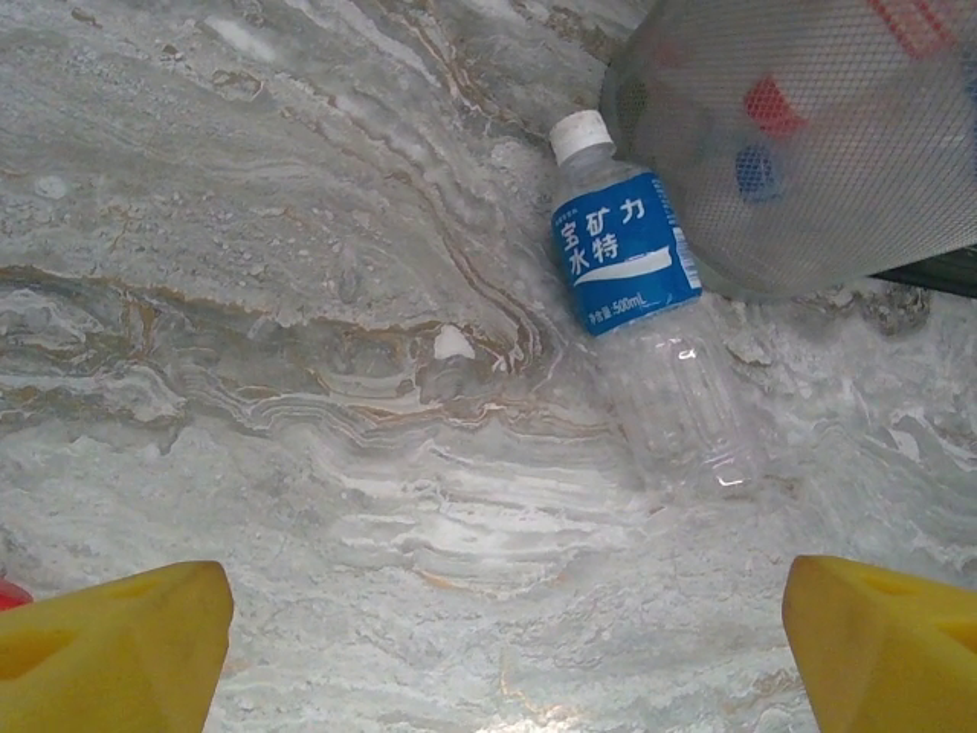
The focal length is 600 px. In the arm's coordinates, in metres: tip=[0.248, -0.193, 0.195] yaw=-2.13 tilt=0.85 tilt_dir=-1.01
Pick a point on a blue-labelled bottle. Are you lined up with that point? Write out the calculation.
Blue-labelled bottle: at (666, 377)
Spot straight below the gripper: (310, 564)
Error right in the image ≈ 0.152 m
Error up in the image ≈ 0.087 m
Image right, in the arm's axes = (cos(yaw), sin(yaw)) = (cos(-2.13), sin(-2.13)) = (-0.531, -0.848)
Image up, in the arm's axes = (-sin(yaw), cos(yaw)) = (0.848, -0.531)
Move = error right · image right + error up · image up = 0.152 · (-0.531, -0.848) + 0.087 · (0.848, -0.531) = (-0.007, -0.175) m
Target = tip + move = (0.248, -0.193) + (-0.007, -0.175) = (0.241, -0.368) m
Distance to move = √((-0.007)² + (-0.175)²) = 0.175 m
Lined up (within 0.02 m)? 0.175 ≥ 0.02, so no
